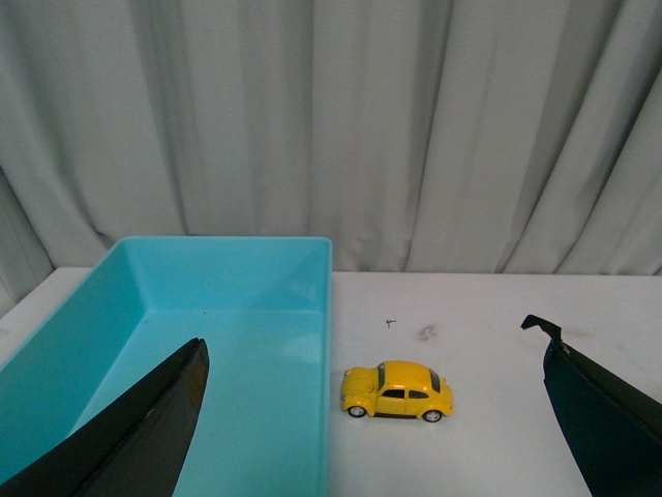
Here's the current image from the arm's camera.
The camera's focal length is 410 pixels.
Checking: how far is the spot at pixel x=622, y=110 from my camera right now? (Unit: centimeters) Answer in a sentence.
Relative to the camera, the spot at pixel x=622, y=110 sits at a depth of 45.6 centimeters.
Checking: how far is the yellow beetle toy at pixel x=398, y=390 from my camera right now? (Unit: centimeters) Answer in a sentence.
Relative to the camera, the yellow beetle toy at pixel x=398, y=390 sits at a depth of 36.6 centimeters.
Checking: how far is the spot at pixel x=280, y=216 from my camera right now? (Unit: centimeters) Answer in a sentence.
Relative to the camera, the spot at pixel x=280, y=216 sits at a depth of 53.4 centimeters.
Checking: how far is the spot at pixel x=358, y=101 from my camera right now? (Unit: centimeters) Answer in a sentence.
Relative to the camera, the spot at pixel x=358, y=101 sits at a depth of 44.0 centimeters.
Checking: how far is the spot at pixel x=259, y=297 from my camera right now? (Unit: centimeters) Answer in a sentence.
Relative to the camera, the spot at pixel x=259, y=297 sits at a depth of 50.6 centimeters.
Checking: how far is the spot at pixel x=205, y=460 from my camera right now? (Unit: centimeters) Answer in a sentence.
Relative to the camera, the spot at pixel x=205, y=460 sits at a depth of 34.5 centimeters.
